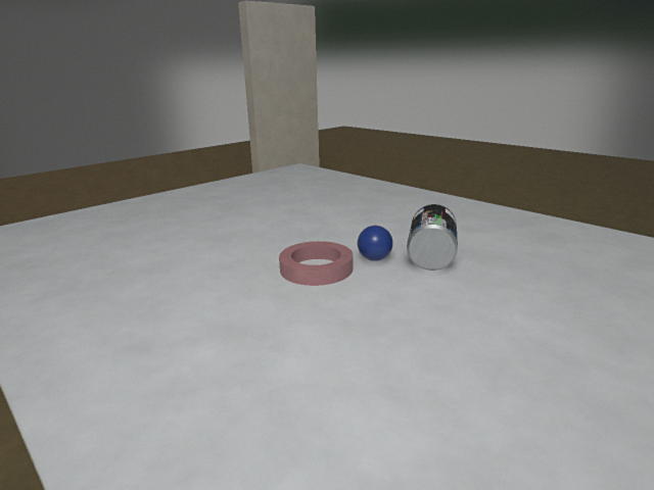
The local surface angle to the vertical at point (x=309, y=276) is 1 degree.
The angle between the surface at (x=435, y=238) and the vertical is 0 degrees.
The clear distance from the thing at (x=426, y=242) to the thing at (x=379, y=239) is 0.9 inches.
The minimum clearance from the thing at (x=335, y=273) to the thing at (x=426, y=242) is 3.2 inches.
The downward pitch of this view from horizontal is 22 degrees.
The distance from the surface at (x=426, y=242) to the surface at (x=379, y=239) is 2.8 inches.
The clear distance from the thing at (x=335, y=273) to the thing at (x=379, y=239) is 0.5 inches.
